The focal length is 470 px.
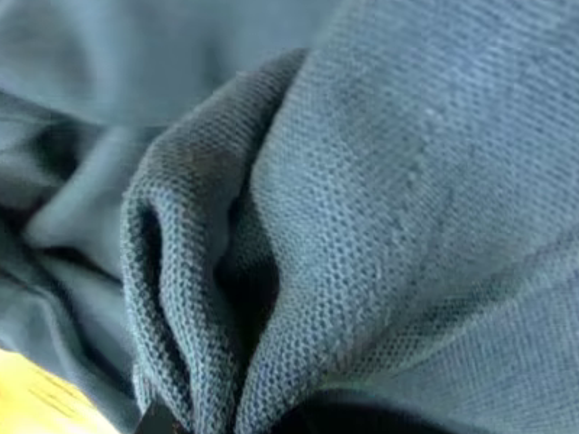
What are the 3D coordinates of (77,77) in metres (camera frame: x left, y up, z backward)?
(0.065, 0.043, -0.136)

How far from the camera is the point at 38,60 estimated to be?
136mm

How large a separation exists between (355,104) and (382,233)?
0.068ft

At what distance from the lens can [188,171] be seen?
79 millimetres

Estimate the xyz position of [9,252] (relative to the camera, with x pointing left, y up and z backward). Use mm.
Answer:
(119, -15, -186)

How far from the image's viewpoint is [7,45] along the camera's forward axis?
0.136 meters

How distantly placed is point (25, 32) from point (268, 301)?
11.7 centimetres

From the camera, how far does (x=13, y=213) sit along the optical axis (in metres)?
0.187

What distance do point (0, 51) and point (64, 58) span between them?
0.022 metres

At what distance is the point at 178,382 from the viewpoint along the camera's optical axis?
0.074 m

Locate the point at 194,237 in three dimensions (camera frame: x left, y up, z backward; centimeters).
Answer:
(1.6, -0.4, -7.8)

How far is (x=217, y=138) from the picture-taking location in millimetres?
82

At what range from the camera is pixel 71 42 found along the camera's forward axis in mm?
135

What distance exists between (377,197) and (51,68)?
0.374 feet

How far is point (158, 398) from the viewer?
72mm

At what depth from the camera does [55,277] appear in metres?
0.189
